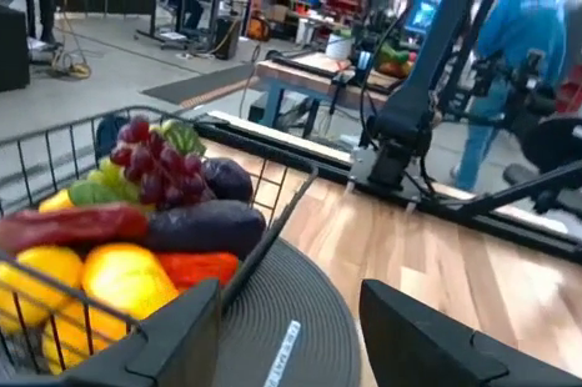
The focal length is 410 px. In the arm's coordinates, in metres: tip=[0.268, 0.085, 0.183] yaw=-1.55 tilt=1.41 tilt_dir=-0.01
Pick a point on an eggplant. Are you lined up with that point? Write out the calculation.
Eggplant: pixel (202, 225)
Going straight down, the gripper lands: below the picture
Error right in the picture ≈ -0.040 m
Error up in the picture ≈ 0.194 m
Picture right, in the arm's axes = (cos(yaw), sin(yaw)) = (cos(-1.55), sin(-1.55)) = (0.021, -1.000)
Picture up, in the arm's axes = (-sin(yaw), cos(yaw)) = (1.000, 0.021)
Move = error right · picture right + error up · picture up = -0.040 · (0.021, -1.000) + 0.194 · (1.000, 0.021) = (0.193, 0.044) m
Goal = tip + move = (0.268, 0.085) + (0.193, 0.044) = (0.461, 0.129) m
Distance to move = √(0.193² + 0.044²) = 0.198 m
Lined up (within 0.02 m)? 0.198 ≥ 0.02, so no
